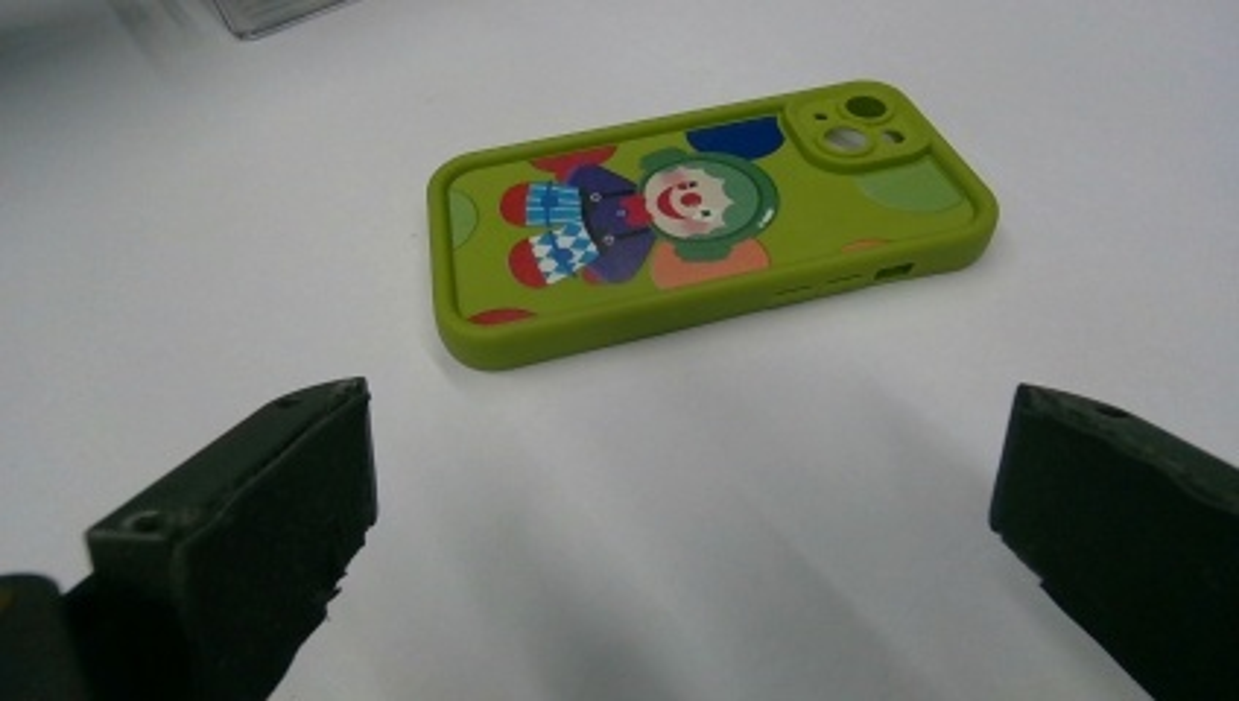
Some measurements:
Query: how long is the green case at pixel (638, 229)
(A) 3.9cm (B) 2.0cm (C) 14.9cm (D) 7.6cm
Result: C
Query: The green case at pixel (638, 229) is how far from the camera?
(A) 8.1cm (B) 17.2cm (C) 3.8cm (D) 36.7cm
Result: B
